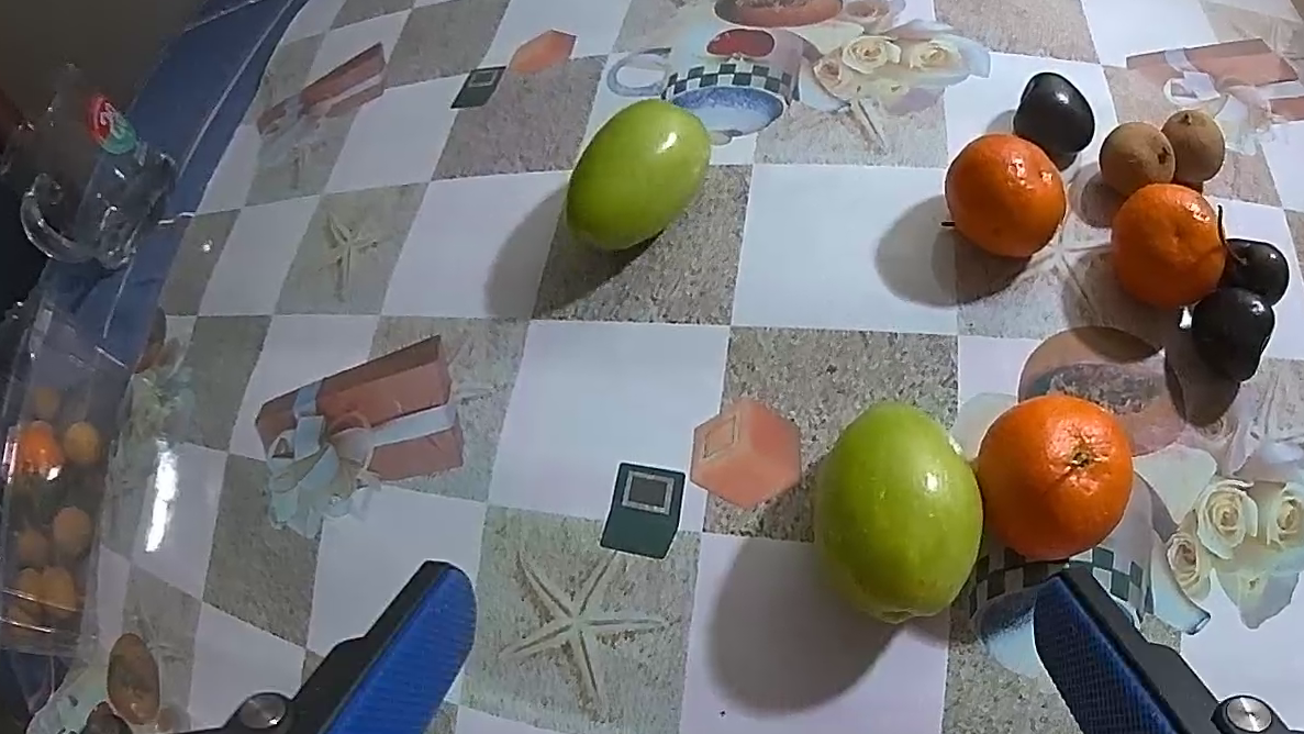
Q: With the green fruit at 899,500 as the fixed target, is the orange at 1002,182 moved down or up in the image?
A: Down.
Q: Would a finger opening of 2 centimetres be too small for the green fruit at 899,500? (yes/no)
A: Yes.
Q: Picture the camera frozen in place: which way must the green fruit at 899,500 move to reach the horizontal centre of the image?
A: Left.
